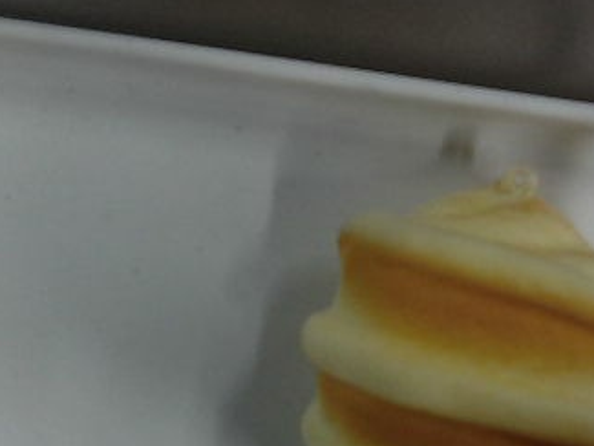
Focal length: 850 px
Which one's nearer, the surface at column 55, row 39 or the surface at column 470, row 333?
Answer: the surface at column 470, row 333
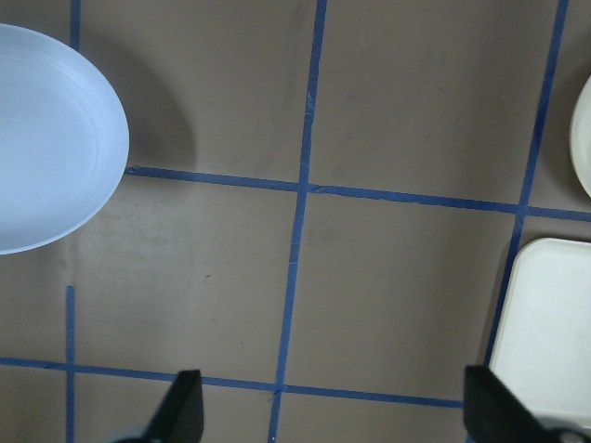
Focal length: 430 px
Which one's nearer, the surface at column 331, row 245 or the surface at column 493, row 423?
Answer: the surface at column 493, row 423
